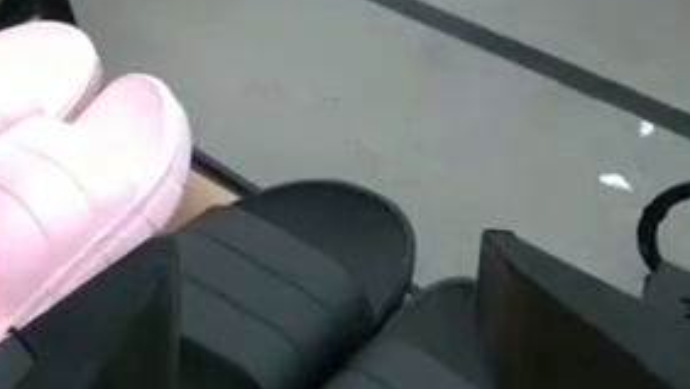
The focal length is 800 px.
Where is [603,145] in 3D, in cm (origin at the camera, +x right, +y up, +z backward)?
(54.0, 10.8, -174.5)

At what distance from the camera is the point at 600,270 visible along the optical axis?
5.108 ft

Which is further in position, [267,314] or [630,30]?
[630,30]

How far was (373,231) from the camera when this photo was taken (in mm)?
361

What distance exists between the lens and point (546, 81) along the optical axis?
1863 millimetres

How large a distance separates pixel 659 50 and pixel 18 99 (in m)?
1.816

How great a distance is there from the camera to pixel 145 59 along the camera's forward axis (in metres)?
1.902

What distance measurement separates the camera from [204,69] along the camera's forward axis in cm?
187.9

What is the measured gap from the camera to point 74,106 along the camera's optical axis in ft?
1.298

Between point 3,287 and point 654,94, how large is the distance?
1758 millimetres

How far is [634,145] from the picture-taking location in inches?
68.70

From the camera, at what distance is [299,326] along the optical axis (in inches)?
11.81

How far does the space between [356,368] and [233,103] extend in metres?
1.564

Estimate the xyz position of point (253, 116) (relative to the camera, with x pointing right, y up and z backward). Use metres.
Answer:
(-0.213, 0.180, -1.789)

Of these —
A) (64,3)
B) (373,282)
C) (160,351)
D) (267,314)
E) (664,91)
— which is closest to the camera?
(160,351)

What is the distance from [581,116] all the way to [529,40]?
0.857 feet

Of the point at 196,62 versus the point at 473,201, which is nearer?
the point at 473,201

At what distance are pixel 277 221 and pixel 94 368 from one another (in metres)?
0.298

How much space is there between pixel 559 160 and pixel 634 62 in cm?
37.2

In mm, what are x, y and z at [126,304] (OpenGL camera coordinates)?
(-23, -11, -80)

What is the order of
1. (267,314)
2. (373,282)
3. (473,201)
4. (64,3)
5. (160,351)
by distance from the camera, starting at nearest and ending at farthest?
(160,351), (267,314), (373,282), (64,3), (473,201)

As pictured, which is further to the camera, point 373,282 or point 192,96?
point 192,96

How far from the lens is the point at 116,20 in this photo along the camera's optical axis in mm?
1994
